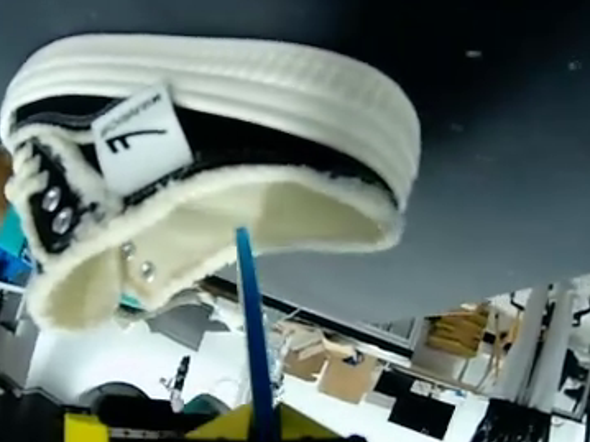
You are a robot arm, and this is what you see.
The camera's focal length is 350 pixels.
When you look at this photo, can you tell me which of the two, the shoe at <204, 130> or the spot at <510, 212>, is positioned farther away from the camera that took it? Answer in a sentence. I'd go with the spot at <510, 212>.
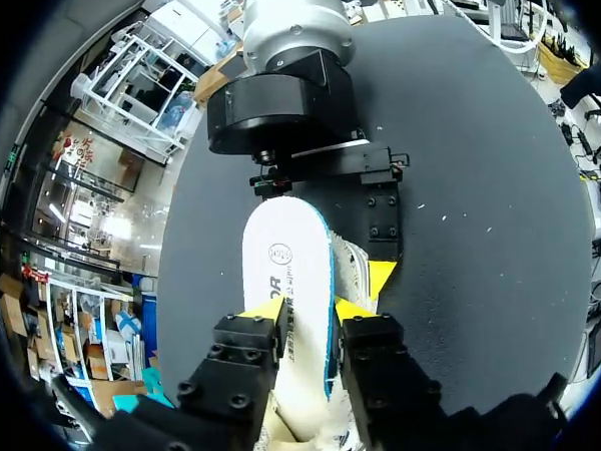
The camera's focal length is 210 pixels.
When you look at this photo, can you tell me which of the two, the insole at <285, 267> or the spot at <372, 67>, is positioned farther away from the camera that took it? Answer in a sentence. I'd go with the spot at <372, 67>.
